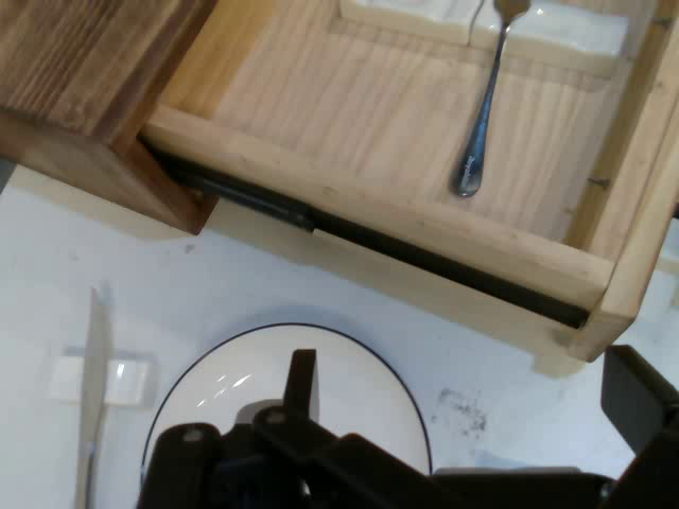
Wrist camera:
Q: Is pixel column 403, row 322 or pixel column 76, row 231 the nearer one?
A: Pixel column 403, row 322
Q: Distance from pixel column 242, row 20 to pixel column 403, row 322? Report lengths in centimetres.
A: 27.7 cm
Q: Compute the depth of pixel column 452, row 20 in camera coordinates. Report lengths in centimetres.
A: 47.6 cm
